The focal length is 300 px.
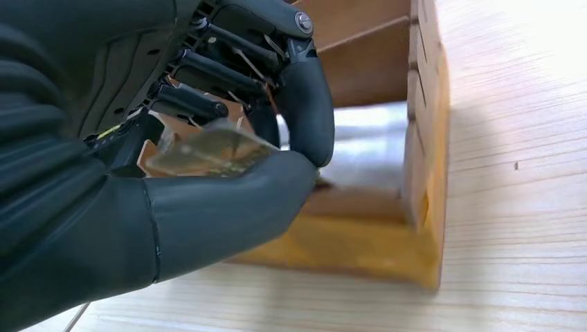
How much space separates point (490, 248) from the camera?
0.151 metres

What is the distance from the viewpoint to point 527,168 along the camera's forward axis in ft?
0.558

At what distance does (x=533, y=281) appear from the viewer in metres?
0.133

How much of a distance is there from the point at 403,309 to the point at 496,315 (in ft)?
0.131

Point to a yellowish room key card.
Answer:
(208, 148)

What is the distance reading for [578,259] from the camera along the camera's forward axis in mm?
131

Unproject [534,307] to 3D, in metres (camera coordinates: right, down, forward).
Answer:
(0.104, 0.060, 0.127)

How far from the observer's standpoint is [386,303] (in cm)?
15.6

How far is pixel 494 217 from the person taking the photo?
6.31 inches

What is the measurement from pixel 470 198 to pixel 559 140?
6.1 centimetres

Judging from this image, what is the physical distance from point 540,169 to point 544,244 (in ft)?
0.156

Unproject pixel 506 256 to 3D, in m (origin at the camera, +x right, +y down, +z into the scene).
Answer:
(0.104, 0.043, 0.145)

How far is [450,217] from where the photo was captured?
171 millimetres

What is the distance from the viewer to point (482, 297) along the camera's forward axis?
0.454 ft

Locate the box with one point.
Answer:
(423, 173)

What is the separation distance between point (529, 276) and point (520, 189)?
0.050 metres
